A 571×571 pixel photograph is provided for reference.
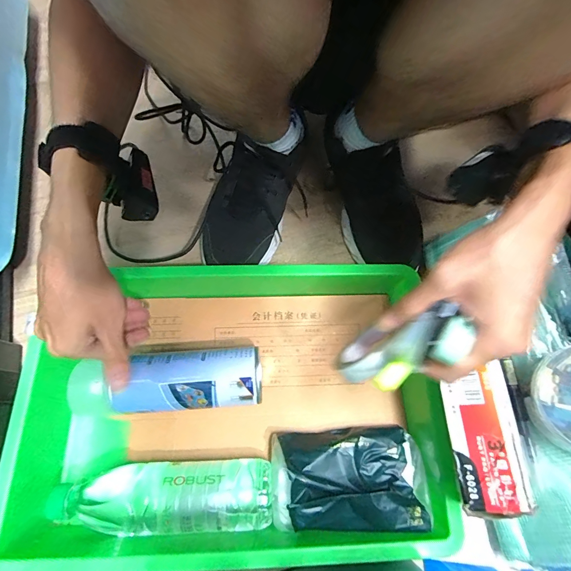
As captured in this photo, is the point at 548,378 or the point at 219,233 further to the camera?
the point at 219,233

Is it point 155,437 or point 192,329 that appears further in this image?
point 192,329

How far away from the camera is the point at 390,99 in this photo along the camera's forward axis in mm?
304

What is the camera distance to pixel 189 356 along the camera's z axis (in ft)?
1.20

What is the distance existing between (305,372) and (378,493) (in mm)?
146

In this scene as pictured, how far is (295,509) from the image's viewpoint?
316 mm

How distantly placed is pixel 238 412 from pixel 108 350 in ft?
0.57

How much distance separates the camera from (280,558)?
0.990 feet

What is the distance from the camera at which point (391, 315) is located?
10.28 inches

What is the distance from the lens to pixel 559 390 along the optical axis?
0.29 meters

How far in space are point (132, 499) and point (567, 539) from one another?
403 mm

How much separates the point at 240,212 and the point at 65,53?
0.22m

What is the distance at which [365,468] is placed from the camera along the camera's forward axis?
0.35m

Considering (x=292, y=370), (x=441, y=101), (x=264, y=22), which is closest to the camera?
(x=264, y=22)

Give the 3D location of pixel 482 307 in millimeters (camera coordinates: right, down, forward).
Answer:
(128, 14, 216)

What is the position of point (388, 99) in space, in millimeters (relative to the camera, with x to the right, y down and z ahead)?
(95, -171, 307)

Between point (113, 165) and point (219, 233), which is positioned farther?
point (219, 233)

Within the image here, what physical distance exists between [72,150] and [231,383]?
25.0cm

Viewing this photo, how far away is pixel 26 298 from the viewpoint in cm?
45.2

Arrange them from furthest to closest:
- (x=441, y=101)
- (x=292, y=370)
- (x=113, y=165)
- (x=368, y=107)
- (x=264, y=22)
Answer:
(x=292, y=370) → (x=368, y=107) → (x=113, y=165) → (x=441, y=101) → (x=264, y=22)

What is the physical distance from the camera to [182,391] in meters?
0.35

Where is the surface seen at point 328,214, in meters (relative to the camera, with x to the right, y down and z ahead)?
(0.065, -0.107, 0.505)

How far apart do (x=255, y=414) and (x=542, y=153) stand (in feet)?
1.20
